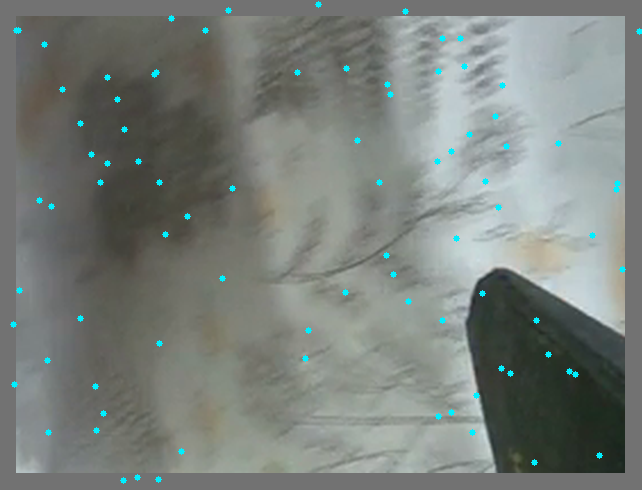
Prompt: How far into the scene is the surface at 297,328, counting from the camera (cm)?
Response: The surface at 297,328 appears at a camera distance of 31.7 cm.

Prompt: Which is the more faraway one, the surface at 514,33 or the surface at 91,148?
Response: For the surface at 514,33 versus the surface at 91,148, the deeper object is the surface at 91,148.

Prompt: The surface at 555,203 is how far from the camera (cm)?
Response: Relative to the camera, the surface at 555,203 sits at a depth of 23.0 cm.

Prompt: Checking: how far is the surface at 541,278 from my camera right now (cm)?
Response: The camera is separated from the surface at 541,278 by 23.5 cm.

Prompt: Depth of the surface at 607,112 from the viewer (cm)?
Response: The surface at 607,112 appears at a camera distance of 21.4 cm.

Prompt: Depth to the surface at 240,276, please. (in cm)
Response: The distance from the camera to the surface at 240,276 comes out to 34.0 cm.

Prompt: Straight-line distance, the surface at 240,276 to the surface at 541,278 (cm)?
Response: Measured in 3D, the distance from the surface at 240,276 to the surface at 541,278 is 13.2 cm.

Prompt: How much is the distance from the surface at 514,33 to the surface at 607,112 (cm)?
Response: Between the surface at 514,33 and the surface at 607,112, the distance is 3.1 cm.

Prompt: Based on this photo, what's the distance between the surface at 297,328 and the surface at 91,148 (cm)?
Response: The actual distance between the surface at 297,328 and the surface at 91,148 is close to 15.7 cm.

